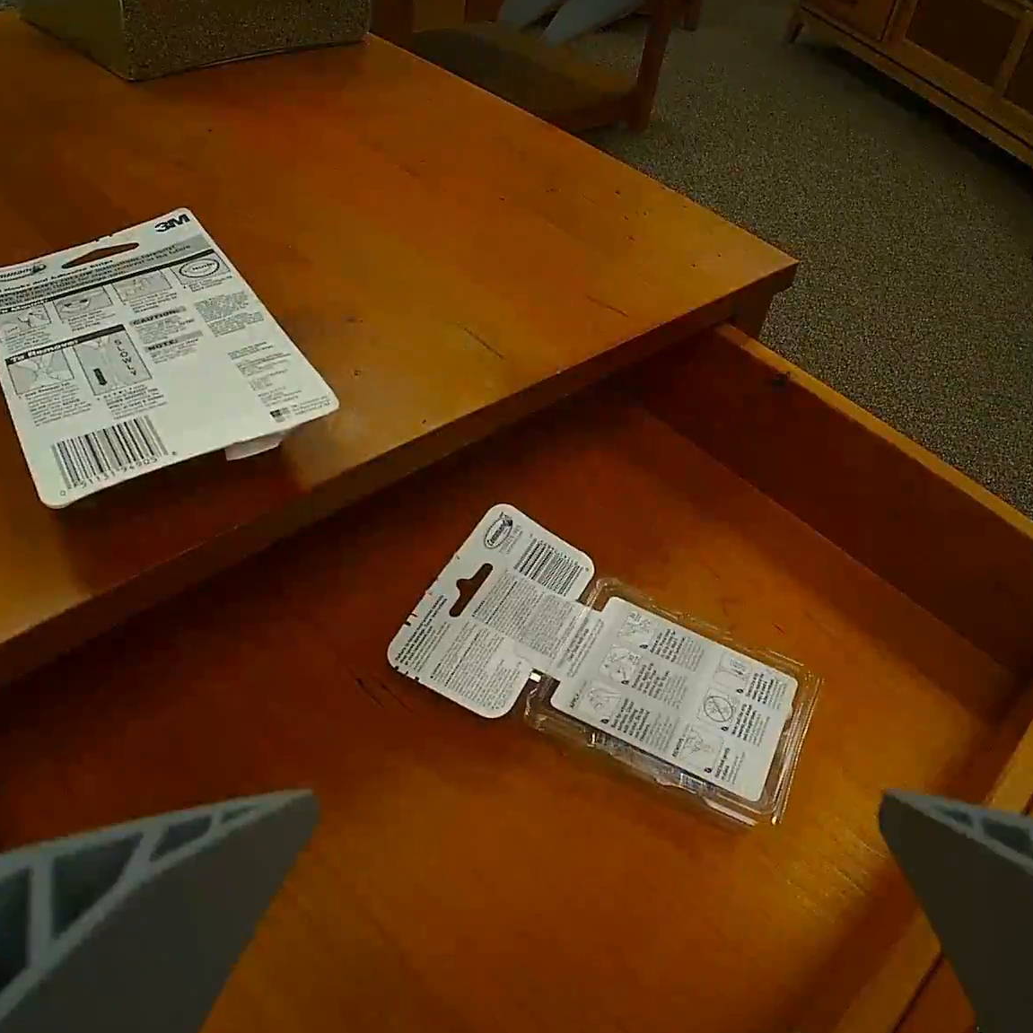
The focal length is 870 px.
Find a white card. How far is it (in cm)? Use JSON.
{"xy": [499, 617], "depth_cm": 37.8}
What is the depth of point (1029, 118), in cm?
243.7
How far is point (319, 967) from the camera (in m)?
0.294
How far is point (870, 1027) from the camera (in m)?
0.241
